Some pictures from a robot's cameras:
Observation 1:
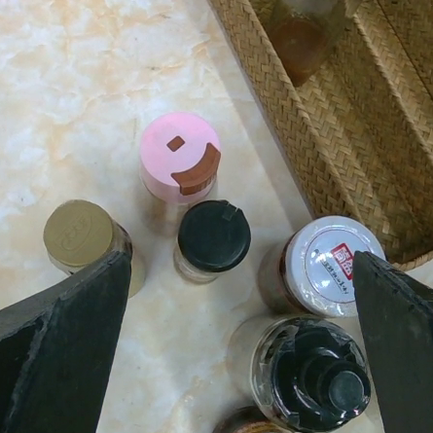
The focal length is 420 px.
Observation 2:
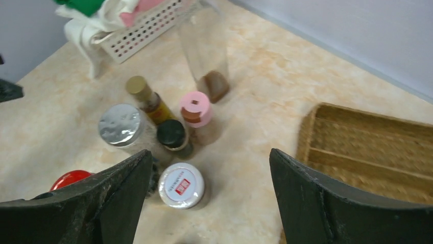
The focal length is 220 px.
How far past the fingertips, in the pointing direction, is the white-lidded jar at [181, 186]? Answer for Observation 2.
4.6 cm.
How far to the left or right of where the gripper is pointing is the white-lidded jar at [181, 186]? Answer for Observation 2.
4.3 cm to the left.
